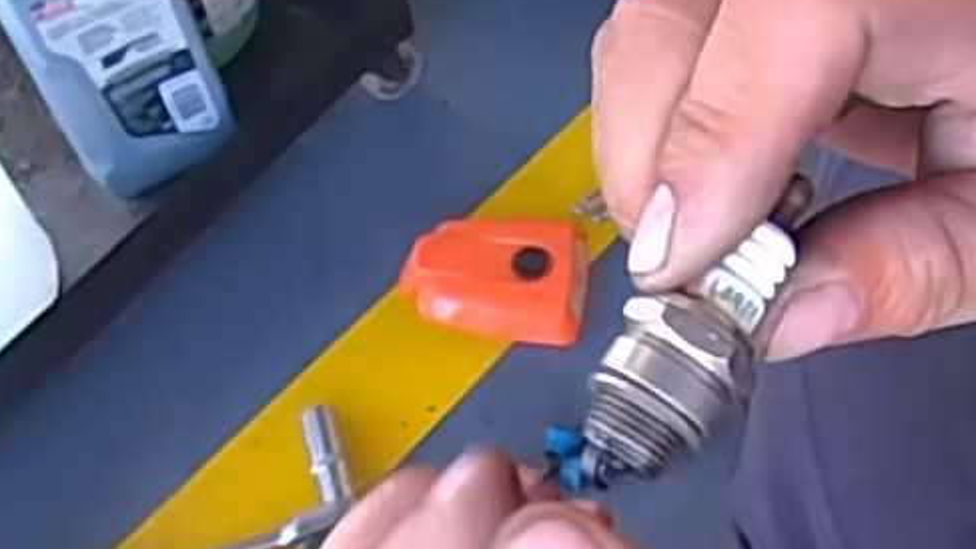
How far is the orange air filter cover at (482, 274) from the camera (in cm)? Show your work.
Opposite edges: (397, 282), (588, 282)
Real size ≈ 13.9 cm
Size in the image = 588 - 397 = 191 px
Focal length ≈ 1250 px
Distance = focal length × real size / size in the image = 1250 × 13.9 / 191 = 91.0 cm
